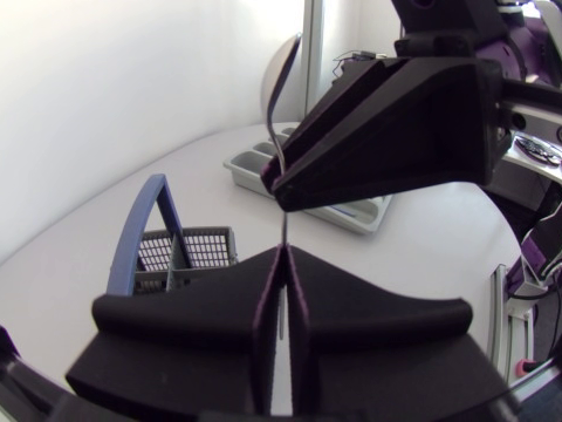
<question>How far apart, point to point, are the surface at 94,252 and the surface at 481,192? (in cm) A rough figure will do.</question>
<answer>98 centimetres</answer>
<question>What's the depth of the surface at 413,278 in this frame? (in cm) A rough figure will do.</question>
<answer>41 centimetres</answer>
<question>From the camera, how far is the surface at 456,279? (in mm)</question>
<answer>396 millimetres</answer>
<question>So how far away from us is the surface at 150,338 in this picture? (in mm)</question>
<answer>38 millimetres</answer>
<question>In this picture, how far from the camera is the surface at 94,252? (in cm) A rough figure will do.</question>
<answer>42 centimetres</answer>
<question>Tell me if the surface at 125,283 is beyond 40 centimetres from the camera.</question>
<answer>no</answer>
